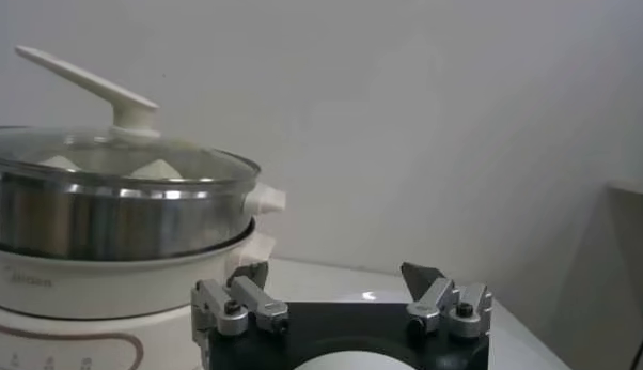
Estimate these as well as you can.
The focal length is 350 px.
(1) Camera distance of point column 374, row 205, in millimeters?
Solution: Depth: 732 mm.
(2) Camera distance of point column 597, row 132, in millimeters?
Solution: Depth: 727 mm.
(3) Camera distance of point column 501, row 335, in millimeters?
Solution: Depth: 578 mm.
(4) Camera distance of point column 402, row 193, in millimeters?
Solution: Depth: 729 mm.
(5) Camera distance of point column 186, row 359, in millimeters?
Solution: Depth: 360 mm.
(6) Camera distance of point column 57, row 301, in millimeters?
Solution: Depth: 290 mm.
